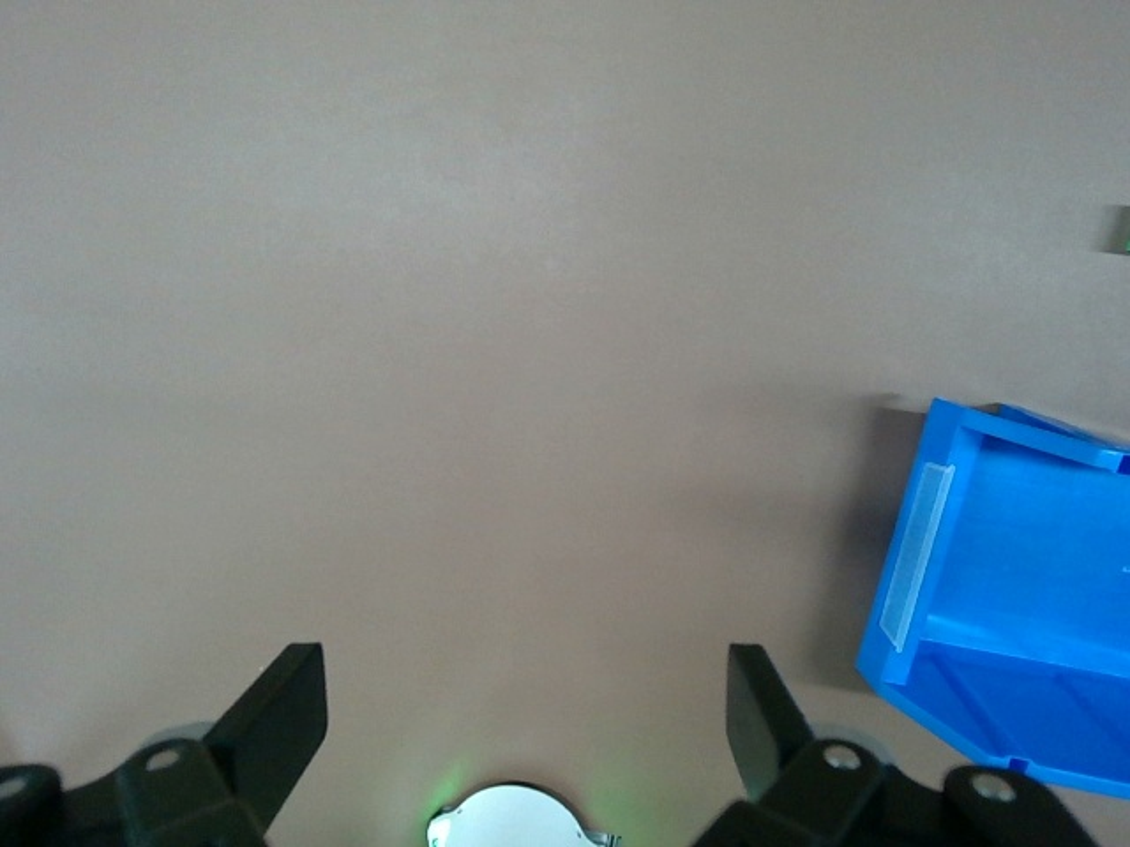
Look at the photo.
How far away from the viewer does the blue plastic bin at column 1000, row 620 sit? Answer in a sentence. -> The blue plastic bin at column 1000, row 620 has a depth from the camera of 595 millimetres.
